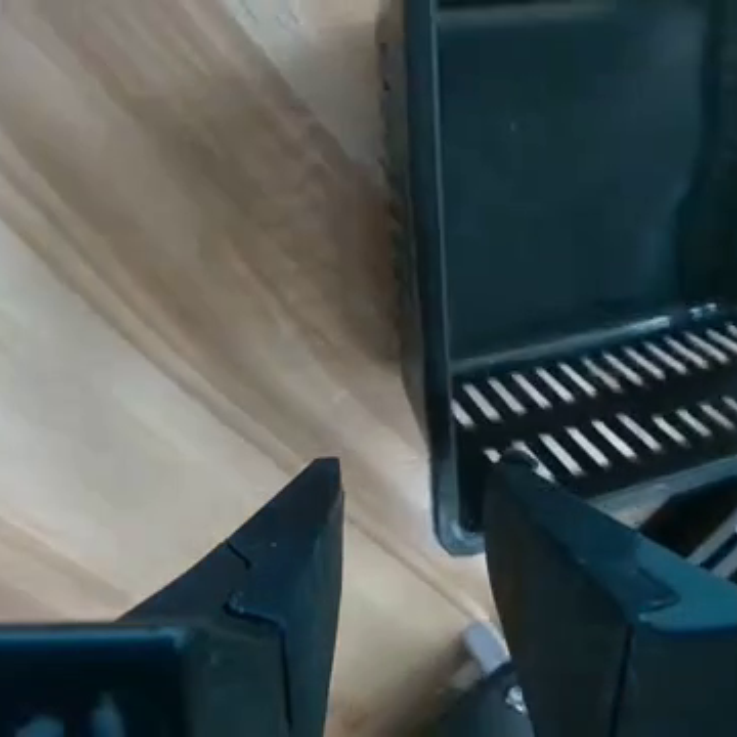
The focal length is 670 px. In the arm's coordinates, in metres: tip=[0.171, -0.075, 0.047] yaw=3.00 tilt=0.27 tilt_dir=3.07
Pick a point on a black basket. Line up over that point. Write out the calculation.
Black basket: pixel (695, 185)
Where the gripper would land: (327, 363)
Error right in the picture ~ 0.105 m
Error up in the picture ~ 0.041 m
Picture right, in the arm's axes = (cos(yaw), sin(yaw)) = (cos(3.00), sin(3.00)) = (-0.990, 0.141)
Picture up, in the arm's axes = (-sin(yaw), cos(yaw)) = (-0.141, -0.990)
Move = error right * picture right + error up * picture up = 0.105 * (-0.990, 0.141) + 0.041 * (-0.141, -0.990) = (-0.110, -0.026) m
Goal = tip + move = (0.171, -0.075) + (-0.110, -0.026) = (0.061, -0.101) m
Length of the move = sqrt((-0.110)**2 + (-0.026)**2) = 0.113 m
Lined up before the move (within 0.02 m)? 0.113 >= 0.02, so no
